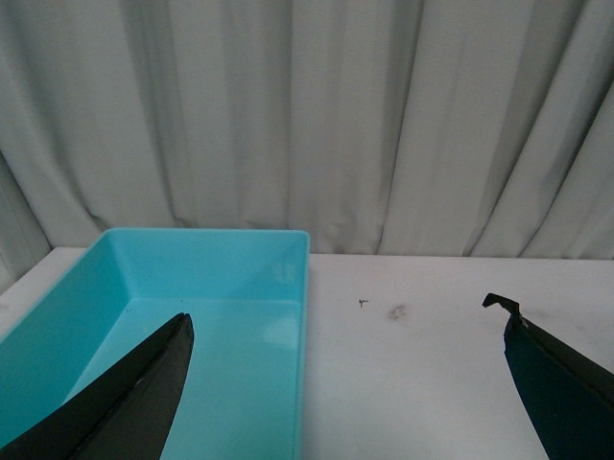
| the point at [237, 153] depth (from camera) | 488 mm |
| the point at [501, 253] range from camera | 589 mm |
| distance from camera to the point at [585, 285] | 536 mm |
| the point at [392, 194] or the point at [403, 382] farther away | The point at [392, 194] |
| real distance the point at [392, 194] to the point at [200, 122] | 263 mm |
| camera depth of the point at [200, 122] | 462 mm |
